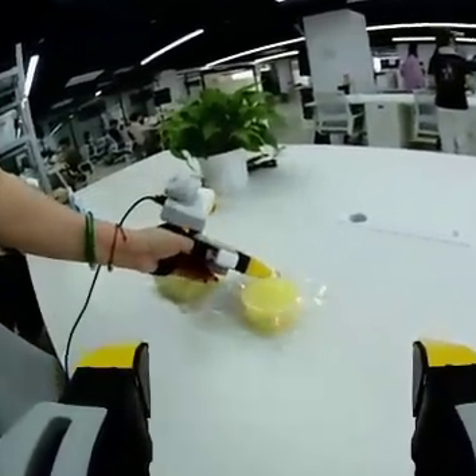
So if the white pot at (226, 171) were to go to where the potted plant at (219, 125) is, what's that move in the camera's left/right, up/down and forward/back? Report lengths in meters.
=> 0.011 to the left, 0.121 up and 0.069 back
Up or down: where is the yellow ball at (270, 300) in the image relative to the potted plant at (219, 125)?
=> down
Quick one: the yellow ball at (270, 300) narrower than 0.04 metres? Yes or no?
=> no
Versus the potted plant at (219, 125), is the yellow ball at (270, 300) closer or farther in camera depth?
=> closer
